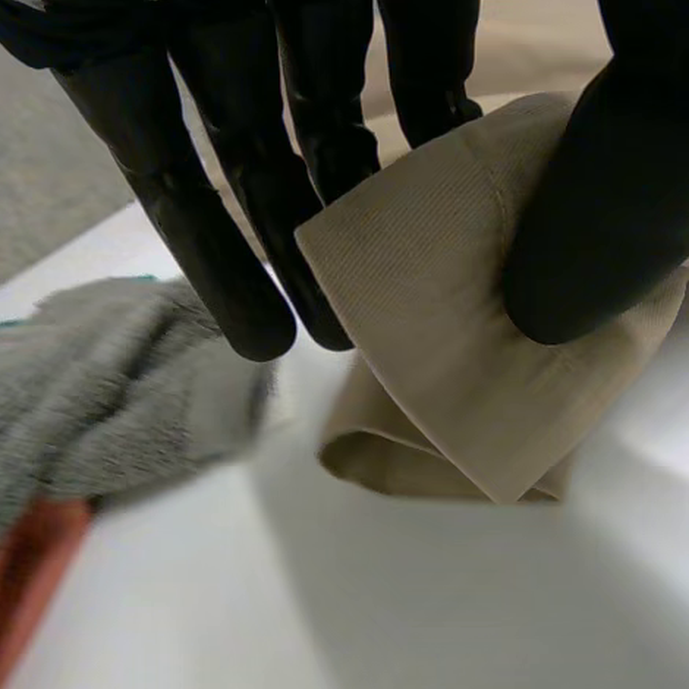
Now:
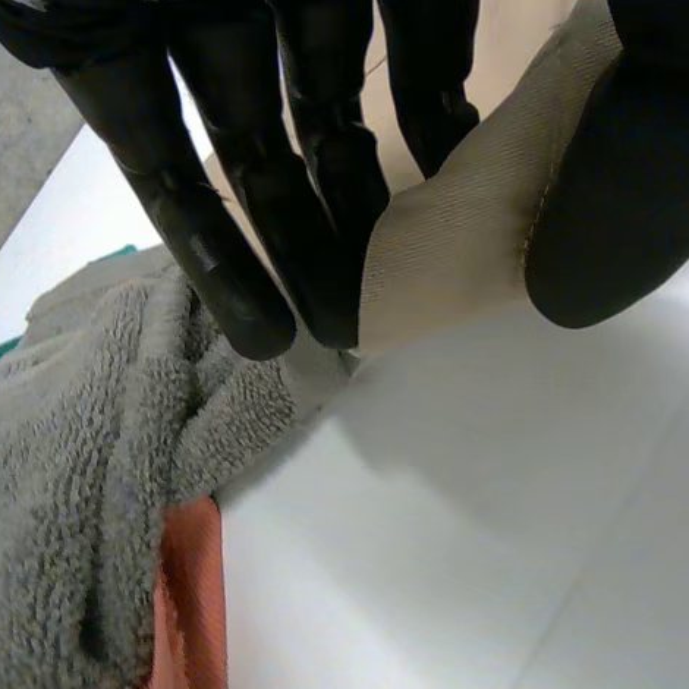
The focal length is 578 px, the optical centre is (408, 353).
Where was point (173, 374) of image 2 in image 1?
[103, 380]
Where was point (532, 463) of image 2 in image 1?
[355, 565]
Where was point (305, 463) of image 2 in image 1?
[178, 502]
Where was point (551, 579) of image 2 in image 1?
[318, 681]
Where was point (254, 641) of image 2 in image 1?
[47, 654]
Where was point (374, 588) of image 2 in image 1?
[171, 637]
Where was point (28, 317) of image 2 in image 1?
[36, 304]
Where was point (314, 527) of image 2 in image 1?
[154, 562]
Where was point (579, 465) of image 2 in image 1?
[391, 580]
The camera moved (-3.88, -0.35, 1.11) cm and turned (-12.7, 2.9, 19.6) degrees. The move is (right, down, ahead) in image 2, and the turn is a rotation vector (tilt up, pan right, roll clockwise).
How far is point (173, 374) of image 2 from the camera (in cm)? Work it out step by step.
Same point in image 1: (103, 380)
Lens distortion: small
Corrected for the turn = (103, 380) rotated by (12.7, -2.9, -19.6) degrees = (73, 361)
Shift in x = 73 - 173 = -100 px
Pixels from centre = 73 - 408 = -335 px
Depth = (focal length × move right - pixels from centre × move ahead) / shift = (578 × (-3.88) - (-335) × 1.11) / (-100) = (-2242.64 - (-371.85)) / (-100) = -1870.79 / (-100) = 18.7 cm
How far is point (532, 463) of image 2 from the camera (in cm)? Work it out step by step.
Same point in image 1: (355, 565)
Lens distortion: small
Corrected for the turn = (355, 565) rotated by (12.7, -2.9, -19.6) degrees = (379, 441)
Shift in x = 379 - 532 = -153 px
Pixels from centre = 379 - 408 = -29 px
Depth = (focal length × move right - pixels from centre × move ahead) / shift = (578 × (-3.88) - (-29) × 1.11) / (-153) = (-2242.64 - (-32.19)) / (-153) = -2210.45 / (-153) = 14.4 cm
